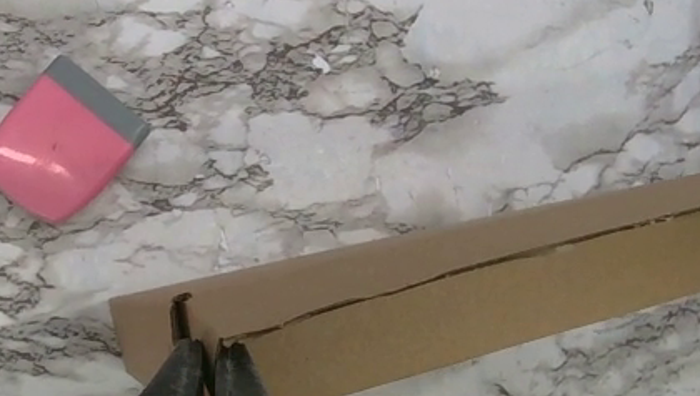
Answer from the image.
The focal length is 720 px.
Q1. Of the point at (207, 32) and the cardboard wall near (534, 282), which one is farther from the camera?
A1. point at (207, 32)

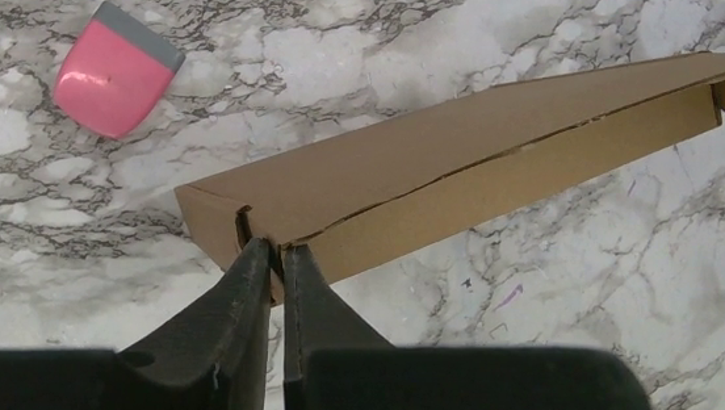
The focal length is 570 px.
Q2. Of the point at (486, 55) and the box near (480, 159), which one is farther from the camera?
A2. point at (486, 55)

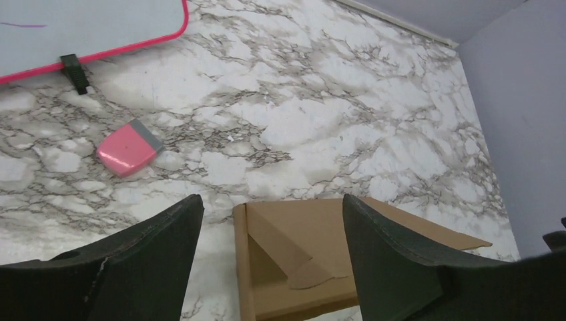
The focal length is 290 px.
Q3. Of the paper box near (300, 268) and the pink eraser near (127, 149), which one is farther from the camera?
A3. pink eraser

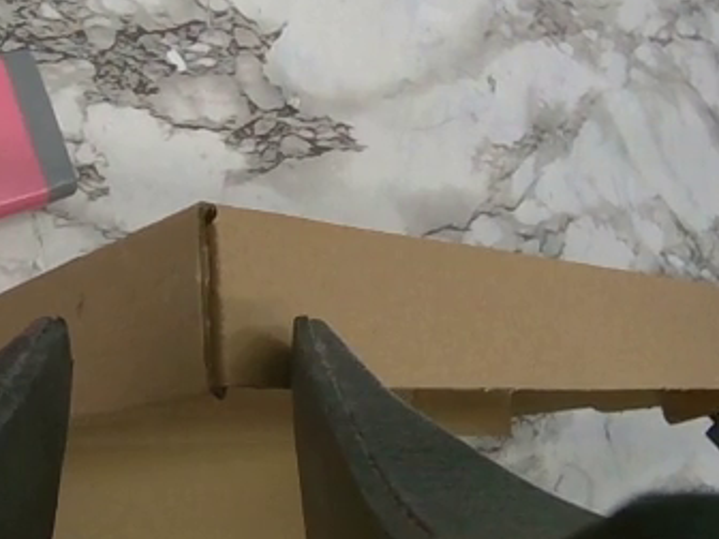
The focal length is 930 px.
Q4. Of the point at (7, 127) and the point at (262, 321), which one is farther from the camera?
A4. point at (7, 127)

